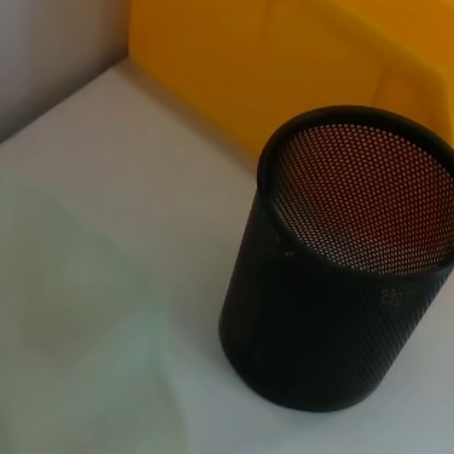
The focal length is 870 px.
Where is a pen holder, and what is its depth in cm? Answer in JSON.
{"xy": [349, 279], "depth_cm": 29.3}
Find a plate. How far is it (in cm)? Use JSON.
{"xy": [64, 300], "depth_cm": 35.2}
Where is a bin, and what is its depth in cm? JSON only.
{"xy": [334, 29], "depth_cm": 35.3}
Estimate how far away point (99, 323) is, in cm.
34.3
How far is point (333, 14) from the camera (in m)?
0.35
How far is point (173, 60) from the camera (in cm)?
45.0
